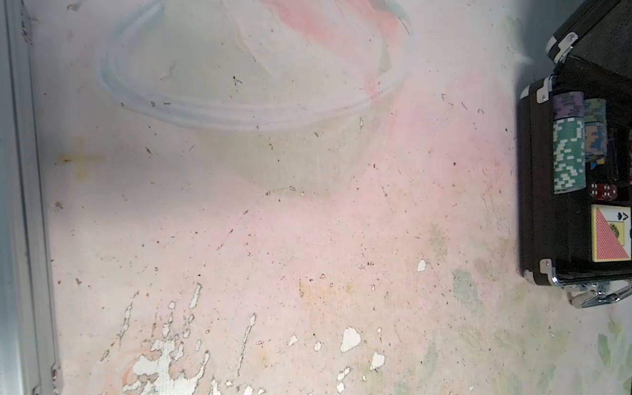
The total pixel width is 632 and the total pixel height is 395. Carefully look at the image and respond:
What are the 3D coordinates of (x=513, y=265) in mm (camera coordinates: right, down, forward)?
(218, 74, 376)

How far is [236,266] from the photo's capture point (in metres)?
0.225

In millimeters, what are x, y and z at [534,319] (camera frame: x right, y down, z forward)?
(253, 136, 388)

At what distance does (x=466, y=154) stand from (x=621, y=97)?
22.2 cm

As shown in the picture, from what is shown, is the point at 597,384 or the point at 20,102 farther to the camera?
the point at 597,384

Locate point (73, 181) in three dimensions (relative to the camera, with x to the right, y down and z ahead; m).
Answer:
(-0.145, -0.009, 0.184)

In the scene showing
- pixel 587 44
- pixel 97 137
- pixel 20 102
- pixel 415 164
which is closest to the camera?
pixel 20 102

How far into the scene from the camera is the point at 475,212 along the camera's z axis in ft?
1.158

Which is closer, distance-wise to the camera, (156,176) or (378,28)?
(156,176)

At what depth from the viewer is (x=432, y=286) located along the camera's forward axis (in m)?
0.314

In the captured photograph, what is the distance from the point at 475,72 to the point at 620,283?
14.56 inches

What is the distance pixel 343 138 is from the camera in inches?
11.06

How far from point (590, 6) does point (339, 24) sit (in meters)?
0.223

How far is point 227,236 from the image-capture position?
0.225 metres

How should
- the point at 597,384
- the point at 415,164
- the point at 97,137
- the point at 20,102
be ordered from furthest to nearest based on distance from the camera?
the point at 597,384 → the point at 415,164 → the point at 97,137 → the point at 20,102

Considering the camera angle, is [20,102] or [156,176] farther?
[156,176]

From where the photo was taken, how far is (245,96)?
0.242 metres

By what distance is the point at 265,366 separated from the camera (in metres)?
0.227

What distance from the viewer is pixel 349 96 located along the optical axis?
0.288 meters

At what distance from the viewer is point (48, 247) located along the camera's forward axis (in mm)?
174

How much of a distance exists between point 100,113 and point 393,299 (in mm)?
261

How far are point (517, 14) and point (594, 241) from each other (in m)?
0.263

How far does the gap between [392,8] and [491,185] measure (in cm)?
19.7
